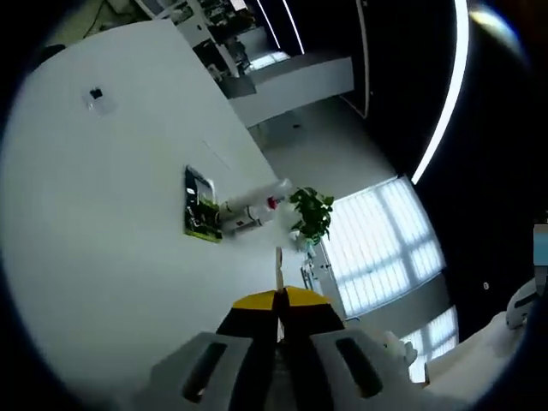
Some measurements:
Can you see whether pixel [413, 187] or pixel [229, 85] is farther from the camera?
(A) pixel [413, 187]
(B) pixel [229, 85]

A

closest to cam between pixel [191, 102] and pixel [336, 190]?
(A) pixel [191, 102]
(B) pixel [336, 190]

A

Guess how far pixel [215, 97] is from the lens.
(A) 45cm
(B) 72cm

B

